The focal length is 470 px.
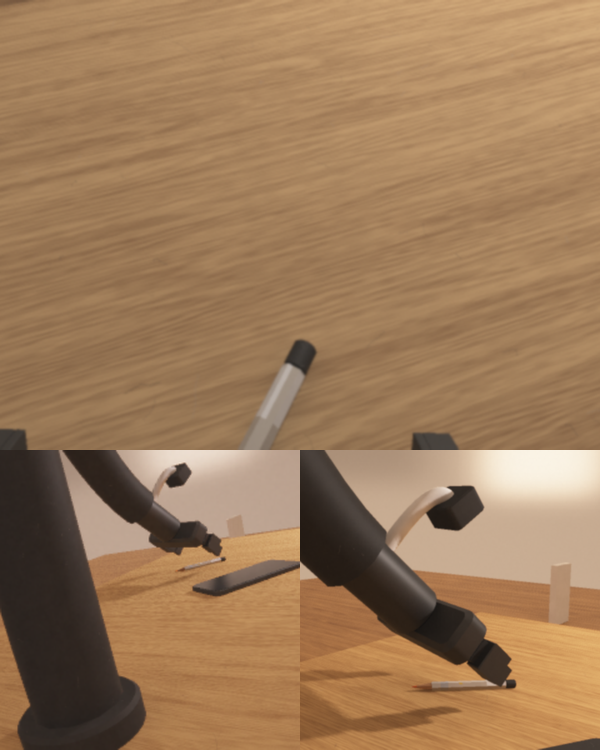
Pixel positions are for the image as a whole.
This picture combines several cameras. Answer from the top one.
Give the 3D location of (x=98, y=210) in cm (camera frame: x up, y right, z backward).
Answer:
(0.6, -9.0, -20.2)

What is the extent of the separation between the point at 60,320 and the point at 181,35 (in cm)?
18.8

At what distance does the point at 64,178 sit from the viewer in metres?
0.212

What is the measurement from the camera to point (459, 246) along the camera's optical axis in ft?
0.648

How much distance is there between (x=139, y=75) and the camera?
25.8 cm

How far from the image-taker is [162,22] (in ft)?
0.946

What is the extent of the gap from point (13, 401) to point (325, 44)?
0.778ft

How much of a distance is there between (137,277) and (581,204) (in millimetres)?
191

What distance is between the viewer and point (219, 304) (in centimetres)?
17.8

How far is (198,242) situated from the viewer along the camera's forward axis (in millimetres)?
194

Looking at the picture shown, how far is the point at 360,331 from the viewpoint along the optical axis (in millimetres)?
174

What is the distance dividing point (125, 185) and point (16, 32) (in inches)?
6.16

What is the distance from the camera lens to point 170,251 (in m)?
0.191

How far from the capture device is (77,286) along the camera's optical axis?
0.180 metres

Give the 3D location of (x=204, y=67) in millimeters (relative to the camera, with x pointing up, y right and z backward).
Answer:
(89, -55, -263)

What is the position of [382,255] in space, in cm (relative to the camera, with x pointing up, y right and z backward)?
(-1.2, 3.3, -19.4)

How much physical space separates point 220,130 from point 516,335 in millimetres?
158

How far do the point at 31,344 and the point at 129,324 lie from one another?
3.6cm
